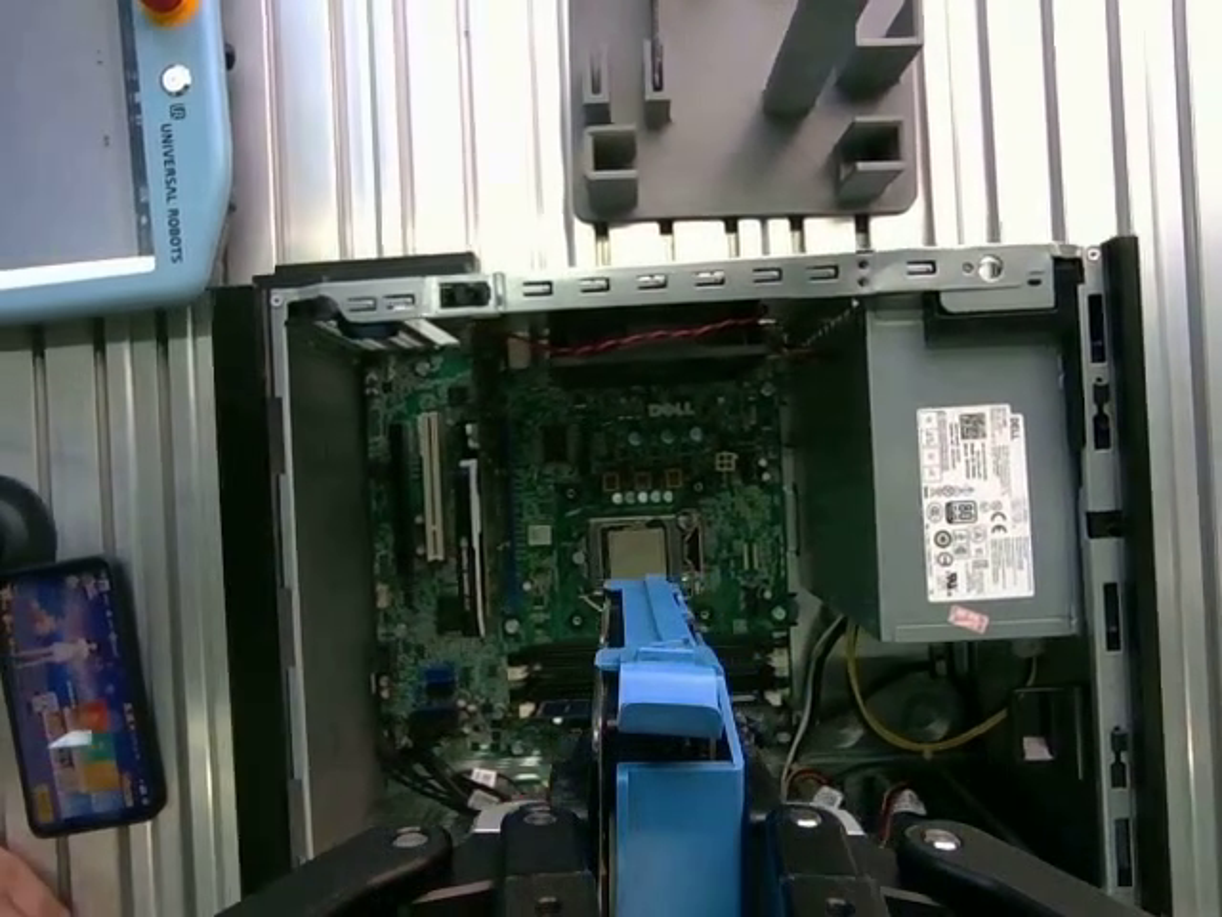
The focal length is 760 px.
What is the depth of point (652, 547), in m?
0.439
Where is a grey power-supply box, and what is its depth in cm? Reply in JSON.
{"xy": [955, 480], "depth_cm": 30.1}
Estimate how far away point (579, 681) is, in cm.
43.7
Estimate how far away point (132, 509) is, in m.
0.469
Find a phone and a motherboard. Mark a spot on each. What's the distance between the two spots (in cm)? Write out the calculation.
Phone: pixel (75, 690), depth ≈ 45.7 cm
Motherboard: pixel (611, 497), depth ≈ 44.2 cm
Offset in the image plane ≈ 34.9 cm
Depth offset = 45.7 - 44.2 = 1.5 cm
Straight-line distance = √(offset in the image plane² + depth offset²) = √(34.9² + 1.5²) = 34.9 cm
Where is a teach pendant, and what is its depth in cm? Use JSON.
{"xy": [96, 134], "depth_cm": 44.1}
